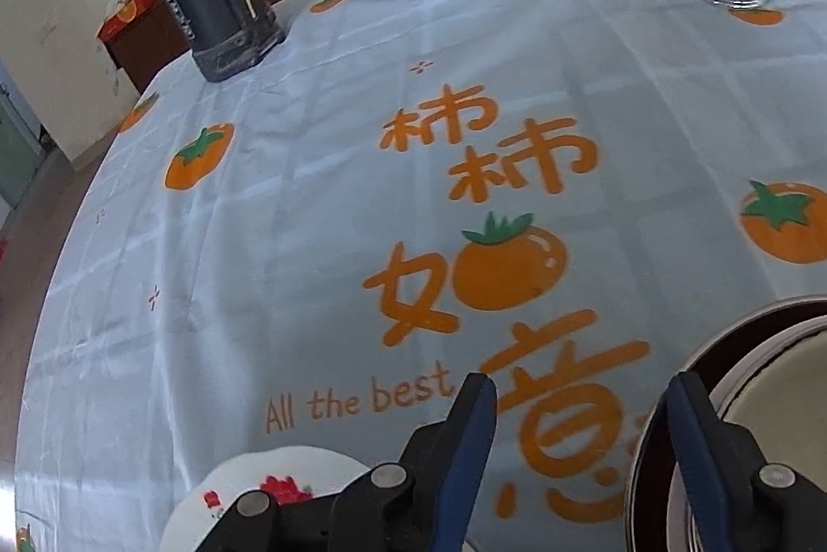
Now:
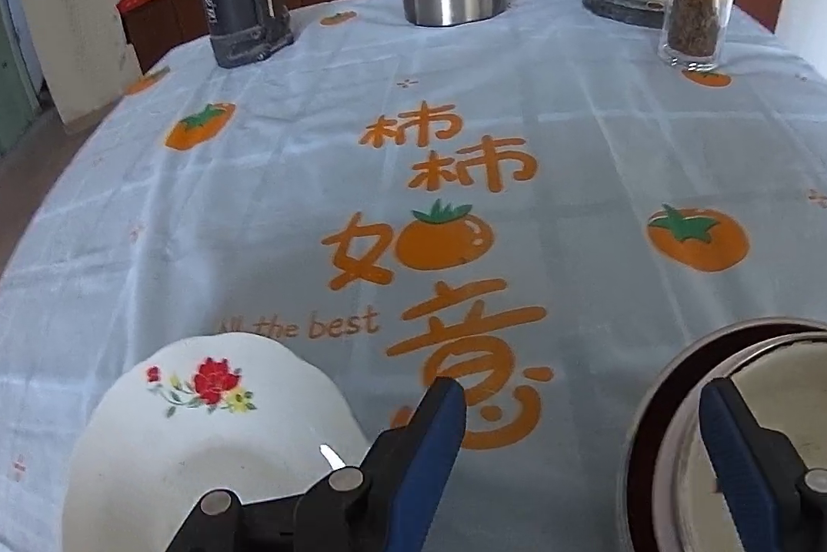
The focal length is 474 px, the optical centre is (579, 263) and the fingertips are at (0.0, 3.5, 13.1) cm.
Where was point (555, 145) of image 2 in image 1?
[612, 122]
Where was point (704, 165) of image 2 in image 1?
[782, 127]
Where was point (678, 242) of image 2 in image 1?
[774, 230]
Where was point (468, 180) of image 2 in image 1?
[520, 181]
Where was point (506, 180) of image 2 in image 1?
[565, 175]
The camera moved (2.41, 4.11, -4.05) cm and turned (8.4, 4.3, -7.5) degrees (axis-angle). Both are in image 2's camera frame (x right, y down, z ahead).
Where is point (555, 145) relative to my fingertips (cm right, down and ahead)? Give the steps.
In image 1: (612, 122)
Lens distortion: small
Corrected for the turn = (612, 122) rotated by (-8.4, -4.3, 7.5) degrees = (589, 198)
Parallax in y = 198 − 145 = 53 px
Pixels from centre = 198 − 263 = -65 px
Depth = (focal length × move down − pixels from centre × move ahead) ÷ parallax = (474 × 4.11 − (-65) × (-4.05)) ÷ 53 = (1948.14 − 263.25) ÷ 53 = 1684.89 ÷ 53 = 31.8 cm
Right of the camera ≈ -1.7 cm
Down from the camera ≈ -8.1 cm
Offset = (right, down, depth) − fingertips = (-1.7, -8.1, 31.8) − (0.0, 3.5, 13.1) = (-1.7, -11.6, 18.7) cm
Would closing now pinch that exact spot? no
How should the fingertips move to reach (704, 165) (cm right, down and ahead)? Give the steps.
In image 1: (782, 127)
Lens distortion: too large to triangulate
Depth ≈ 32.5 cm
Right of the camera ≈ 8.9 cm
Down from the camera ≈ -6.9 cm
Offset = (right, down, depth) − fingertips = (8.9, -6.9, 32.5) − (0.0, 3.5, 13.1) = (8.9, -10.4, 19.4) cm
Would closing now pinch that exact spot? no
